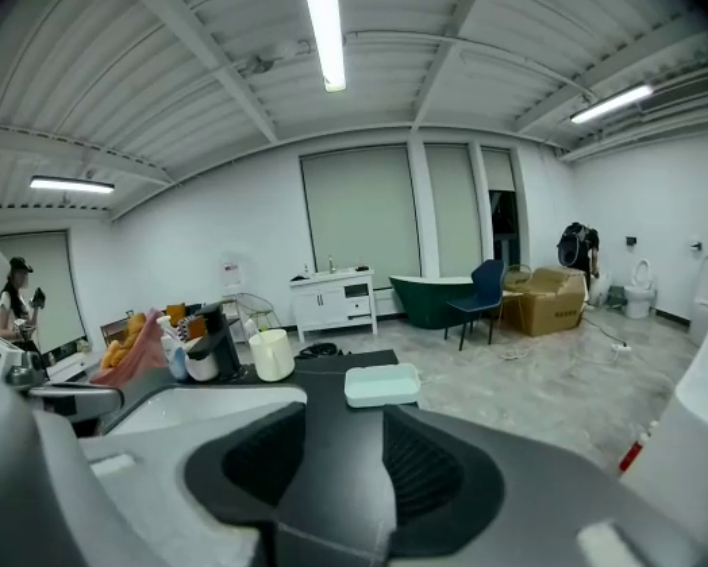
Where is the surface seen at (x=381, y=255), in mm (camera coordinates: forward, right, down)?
(2986, 406, -408)

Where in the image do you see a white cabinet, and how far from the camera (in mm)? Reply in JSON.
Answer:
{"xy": [337, 301], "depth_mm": 2416}

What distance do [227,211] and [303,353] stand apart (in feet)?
7.856

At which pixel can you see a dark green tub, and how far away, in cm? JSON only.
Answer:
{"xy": [431, 293], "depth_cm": 219.9}

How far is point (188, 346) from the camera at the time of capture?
379 mm

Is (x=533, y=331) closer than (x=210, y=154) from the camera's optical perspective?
Yes

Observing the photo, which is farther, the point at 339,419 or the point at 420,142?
the point at 420,142

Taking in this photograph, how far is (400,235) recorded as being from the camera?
2.971 metres

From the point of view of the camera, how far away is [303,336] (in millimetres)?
2498

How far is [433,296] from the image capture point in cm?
220.3

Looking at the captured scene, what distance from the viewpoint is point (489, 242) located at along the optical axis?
2.856 m

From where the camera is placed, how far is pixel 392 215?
293.5cm

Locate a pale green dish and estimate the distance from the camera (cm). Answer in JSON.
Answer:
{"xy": [383, 386], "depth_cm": 32.3}

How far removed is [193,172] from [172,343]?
343.2 cm

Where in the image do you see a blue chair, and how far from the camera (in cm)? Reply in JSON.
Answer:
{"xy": [480, 296], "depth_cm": 193.3}

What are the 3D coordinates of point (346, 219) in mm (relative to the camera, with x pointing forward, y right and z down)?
(2915, -103, -931)

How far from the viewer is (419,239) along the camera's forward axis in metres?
2.941

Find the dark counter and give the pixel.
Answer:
(342, 500)

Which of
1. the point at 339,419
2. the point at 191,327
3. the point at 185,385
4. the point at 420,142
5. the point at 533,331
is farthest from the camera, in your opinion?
the point at 420,142

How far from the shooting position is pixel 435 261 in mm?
2879

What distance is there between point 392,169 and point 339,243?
53.96 inches

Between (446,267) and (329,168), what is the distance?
229.8 cm

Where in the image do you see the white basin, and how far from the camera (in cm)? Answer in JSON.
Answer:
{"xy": [203, 412], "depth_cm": 30.0}
